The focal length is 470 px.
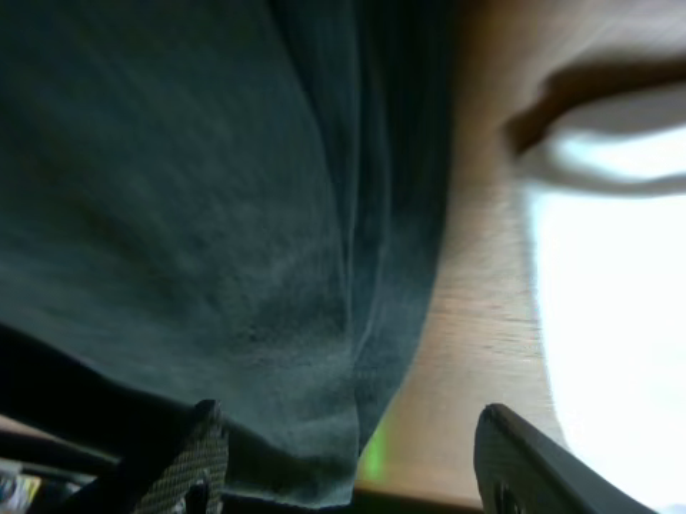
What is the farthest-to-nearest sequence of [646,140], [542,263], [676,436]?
[676,436] > [542,263] > [646,140]

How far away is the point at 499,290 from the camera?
0.342ft

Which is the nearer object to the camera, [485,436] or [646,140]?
[646,140]

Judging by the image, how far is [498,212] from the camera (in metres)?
0.09

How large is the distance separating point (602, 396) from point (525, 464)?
56 mm

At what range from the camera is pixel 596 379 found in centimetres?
10.8

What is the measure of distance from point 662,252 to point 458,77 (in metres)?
0.04

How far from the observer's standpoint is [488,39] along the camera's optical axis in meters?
0.06

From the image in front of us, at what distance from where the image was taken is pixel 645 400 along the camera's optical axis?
0.10 meters

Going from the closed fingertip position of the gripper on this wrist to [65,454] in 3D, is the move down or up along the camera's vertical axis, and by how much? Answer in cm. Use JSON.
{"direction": "down", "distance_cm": 11.2}

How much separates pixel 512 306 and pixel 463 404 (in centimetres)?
6.4

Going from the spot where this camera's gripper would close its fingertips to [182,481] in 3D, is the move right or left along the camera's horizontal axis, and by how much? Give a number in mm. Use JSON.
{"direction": "left", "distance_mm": 26}

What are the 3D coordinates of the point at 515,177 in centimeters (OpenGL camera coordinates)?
(3.0, 1.4, -7.9)

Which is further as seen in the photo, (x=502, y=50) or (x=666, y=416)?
(x=666, y=416)

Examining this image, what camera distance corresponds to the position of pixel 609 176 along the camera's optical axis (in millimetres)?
65

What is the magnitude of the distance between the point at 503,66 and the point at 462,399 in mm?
118

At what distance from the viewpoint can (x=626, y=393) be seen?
0.11 meters

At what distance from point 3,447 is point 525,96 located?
438mm

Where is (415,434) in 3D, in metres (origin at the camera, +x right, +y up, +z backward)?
(0.030, -0.073, -0.191)

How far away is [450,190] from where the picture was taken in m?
0.08

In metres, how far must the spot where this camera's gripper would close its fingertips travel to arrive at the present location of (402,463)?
0.15

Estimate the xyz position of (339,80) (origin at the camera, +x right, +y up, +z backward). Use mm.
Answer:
(0, 22, -59)

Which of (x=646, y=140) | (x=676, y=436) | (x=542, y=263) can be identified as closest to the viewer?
(x=646, y=140)

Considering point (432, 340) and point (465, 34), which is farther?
point (432, 340)

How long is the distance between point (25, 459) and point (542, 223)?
1.359 feet

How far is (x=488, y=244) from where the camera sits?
9.3 centimetres

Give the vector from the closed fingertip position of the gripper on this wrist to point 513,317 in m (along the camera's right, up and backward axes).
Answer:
(0.040, 0.020, -0.016)
